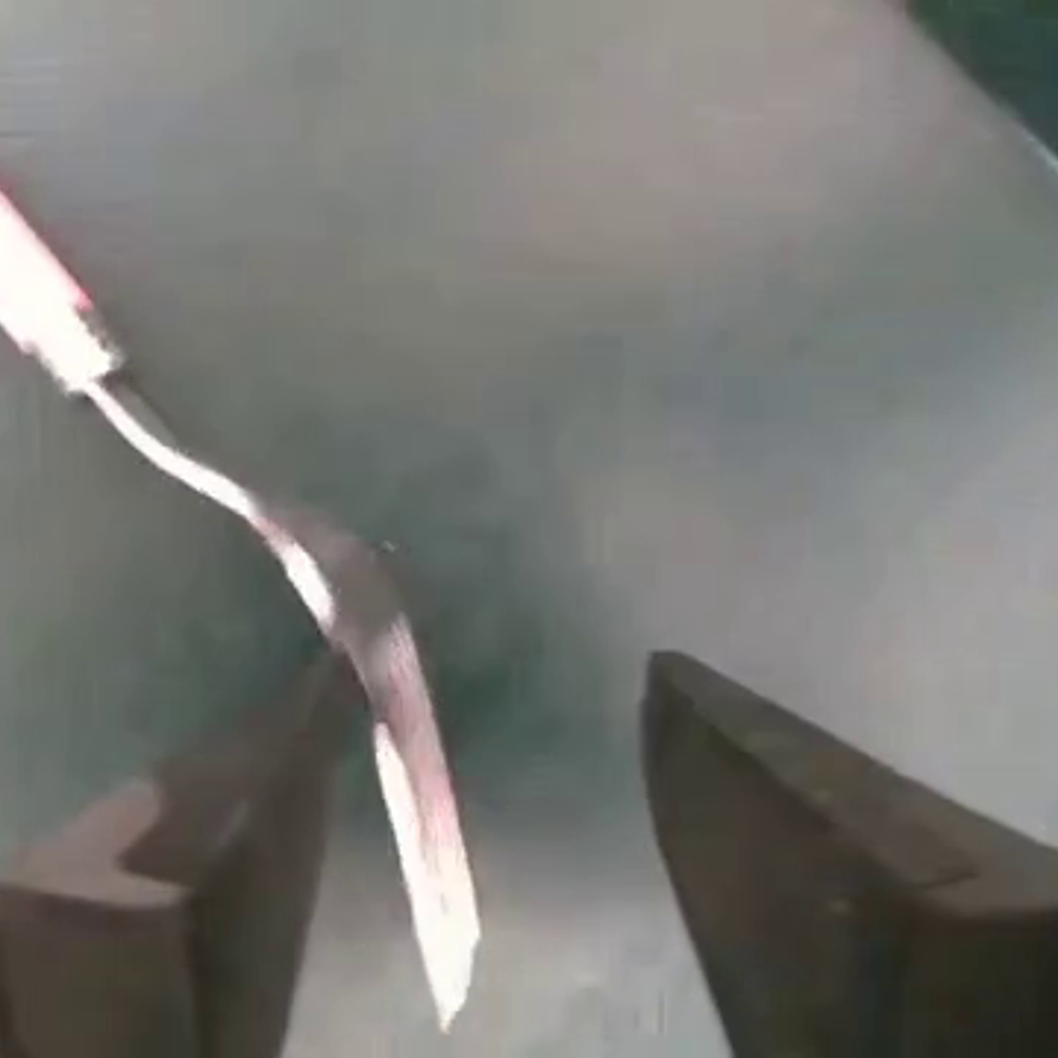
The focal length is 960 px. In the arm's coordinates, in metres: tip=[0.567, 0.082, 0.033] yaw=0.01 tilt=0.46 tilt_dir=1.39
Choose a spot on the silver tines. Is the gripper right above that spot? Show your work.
Silver tines: at (395, 683)
Where the gripper would land: (463, 687)
Gap right in the image ≈ -0.009 m
Gap up in the image ≈ 0.000 m
Image right, in the arm's axes = (cos(yaw), sin(yaw)) = (cos(0.01), sin(0.01)) = (1.000, 0.010)
Image up, in the arm's axes = (-sin(yaw), cos(yaw)) = (-0.010, 1.000)
Move = gap right × image right + gap up × image up = -0.009 × (1.000, 0.010) + 0.000 × (-0.010, 1.000) = (-0.009, 0.000) m
Goal = tip + move = (0.567, 0.082) + (-0.009, 0.000) = (0.558, 0.082) m
Length of the move = √((-0.009)² + 0.000²) = 0.009 m
Lined up (within 0.02 m)? 0.009 < 0.02, so yes
